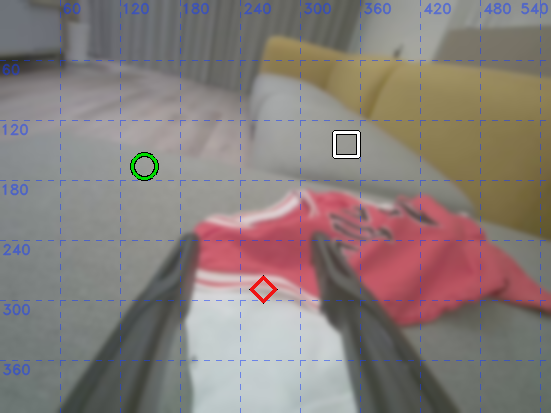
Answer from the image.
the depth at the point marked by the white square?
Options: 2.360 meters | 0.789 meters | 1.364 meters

0.789 meters

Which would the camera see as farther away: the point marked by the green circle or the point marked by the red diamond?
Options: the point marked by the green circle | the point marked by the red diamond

the point marked by the green circle

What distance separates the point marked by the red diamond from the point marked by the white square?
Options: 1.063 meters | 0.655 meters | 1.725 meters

0.655 meters

